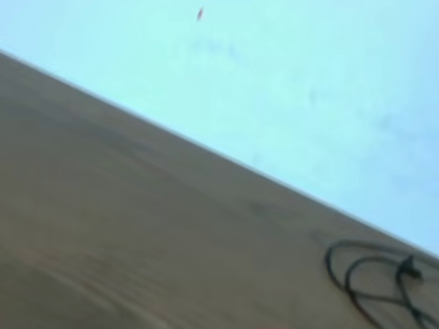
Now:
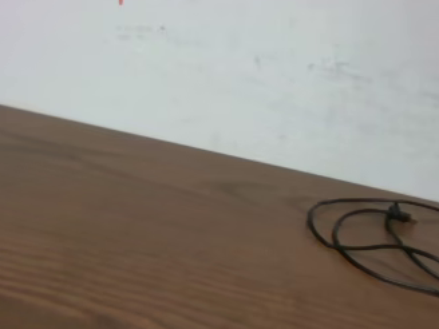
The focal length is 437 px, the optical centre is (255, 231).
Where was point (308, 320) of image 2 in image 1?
out of view
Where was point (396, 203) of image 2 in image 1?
[411, 258]
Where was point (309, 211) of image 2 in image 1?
[329, 249]
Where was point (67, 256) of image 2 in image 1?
[105, 247]
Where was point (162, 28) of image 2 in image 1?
[231, 48]
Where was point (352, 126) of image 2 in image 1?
[386, 176]
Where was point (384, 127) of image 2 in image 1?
[416, 184]
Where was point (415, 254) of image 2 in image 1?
[418, 312]
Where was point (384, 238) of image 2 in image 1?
[393, 290]
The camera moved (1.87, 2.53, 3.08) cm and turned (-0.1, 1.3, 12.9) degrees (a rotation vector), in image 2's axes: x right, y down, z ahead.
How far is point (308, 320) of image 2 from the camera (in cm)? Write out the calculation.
In image 1: out of view, so can't triangulate
Depth by eye ≈ 36.6 cm
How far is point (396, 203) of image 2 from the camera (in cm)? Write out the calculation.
In image 1: (411, 258)
Lens distortion: small
With the camera's turn undone = (411, 258) rotated by (0.1, -1.3, -12.9) degrees = (402, 223)
Parallax in y = 223 − 203 = 20 px
Pixels from centre = 223 − 231 = -8 px
Depth = (focal length × move down − pixels from centre × move ahead) / parallax = (437 × 2.53 − (-8) × 3.08) / 20 = (1105.61 − (-24.64)) / 20 = 1130.25 / 20 = 56.5 cm
